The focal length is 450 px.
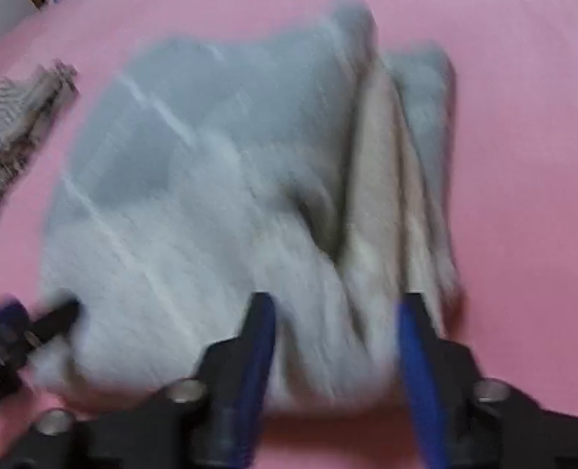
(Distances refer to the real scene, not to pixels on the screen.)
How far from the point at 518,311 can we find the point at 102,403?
0.201 meters

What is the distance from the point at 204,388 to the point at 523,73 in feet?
0.790

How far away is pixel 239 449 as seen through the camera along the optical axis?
69 millimetres

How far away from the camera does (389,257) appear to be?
0.148 meters

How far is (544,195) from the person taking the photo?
0.183 m

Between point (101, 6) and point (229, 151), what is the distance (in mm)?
1026

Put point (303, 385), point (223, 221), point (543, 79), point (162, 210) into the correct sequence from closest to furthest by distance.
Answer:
1. point (303, 385)
2. point (223, 221)
3. point (162, 210)
4. point (543, 79)

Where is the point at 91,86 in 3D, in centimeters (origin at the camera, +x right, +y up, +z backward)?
(-28.4, 20.1, -57.0)

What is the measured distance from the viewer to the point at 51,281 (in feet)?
0.742

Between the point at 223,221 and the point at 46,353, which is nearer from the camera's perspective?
the point at 223,221

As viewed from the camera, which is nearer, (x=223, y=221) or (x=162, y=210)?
(x=223, y=221)

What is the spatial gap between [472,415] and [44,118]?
629mm

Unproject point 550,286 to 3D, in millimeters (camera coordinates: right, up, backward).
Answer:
(106, -24, -163)

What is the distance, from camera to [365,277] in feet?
0.470

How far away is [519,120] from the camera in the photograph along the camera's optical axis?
21.0 cm

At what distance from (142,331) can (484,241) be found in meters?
0.150

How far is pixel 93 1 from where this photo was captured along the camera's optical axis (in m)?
1.066

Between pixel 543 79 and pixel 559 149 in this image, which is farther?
pixel 543 79

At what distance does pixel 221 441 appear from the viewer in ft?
0.229

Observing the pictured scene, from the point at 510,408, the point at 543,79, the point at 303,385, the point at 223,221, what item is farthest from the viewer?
the point at 543,79

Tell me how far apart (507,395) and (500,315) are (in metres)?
0.105

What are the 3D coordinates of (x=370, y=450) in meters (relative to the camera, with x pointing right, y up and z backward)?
(0.030, -0.086, -0.162)

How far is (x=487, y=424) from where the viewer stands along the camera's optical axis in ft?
0.231
